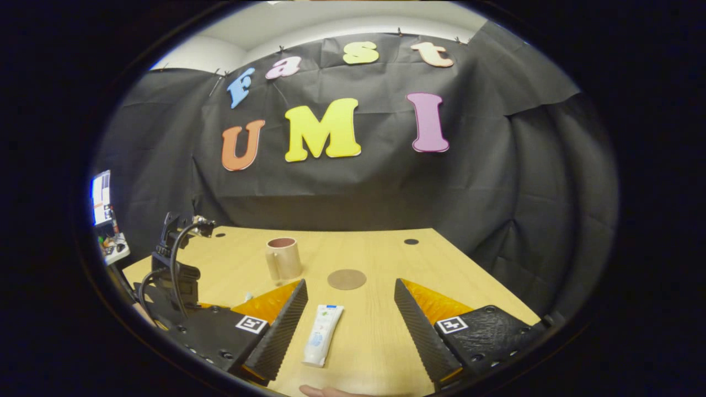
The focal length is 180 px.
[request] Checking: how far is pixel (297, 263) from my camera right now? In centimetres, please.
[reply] Somewhere near 39.5 centimetres.
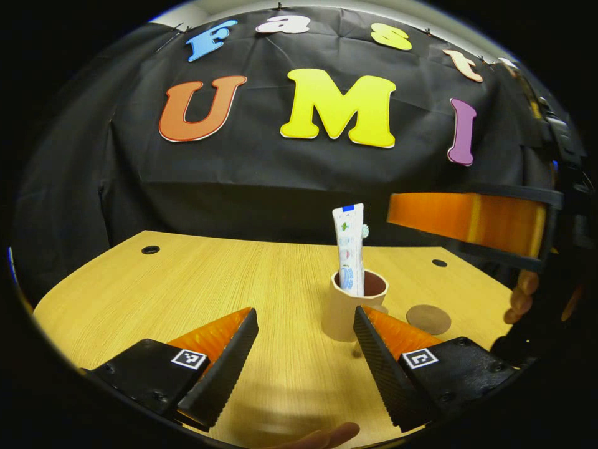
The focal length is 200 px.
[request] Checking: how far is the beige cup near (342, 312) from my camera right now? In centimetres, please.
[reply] Somewhere near 20.4 centimetres.
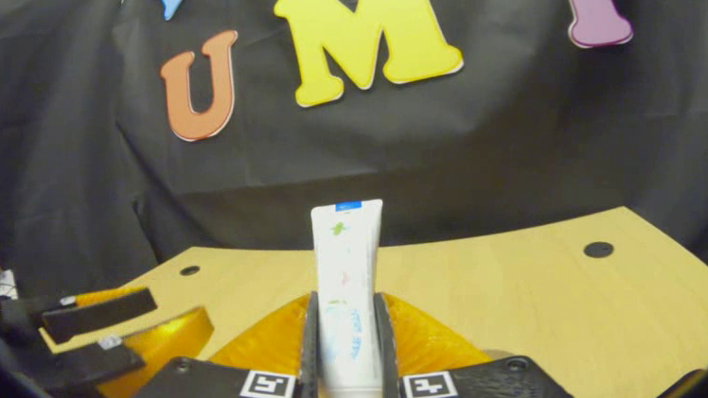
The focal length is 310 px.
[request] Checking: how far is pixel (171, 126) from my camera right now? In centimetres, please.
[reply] Somewhere near 77.4 centimetres.
